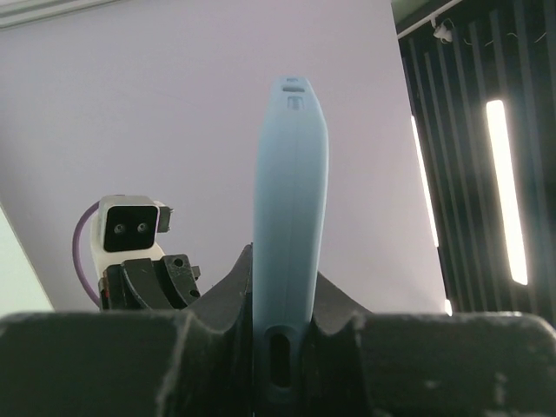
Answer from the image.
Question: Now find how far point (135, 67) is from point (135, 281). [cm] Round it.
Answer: 64 cm.

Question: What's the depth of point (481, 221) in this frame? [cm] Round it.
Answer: 234 cm.

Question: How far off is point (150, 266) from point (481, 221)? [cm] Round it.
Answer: 256 cm.

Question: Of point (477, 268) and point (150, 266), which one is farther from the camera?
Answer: Point (477, 268).

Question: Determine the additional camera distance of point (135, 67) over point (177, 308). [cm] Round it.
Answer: 48 cm.

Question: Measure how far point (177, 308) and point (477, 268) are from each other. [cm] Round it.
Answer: 281 cm.

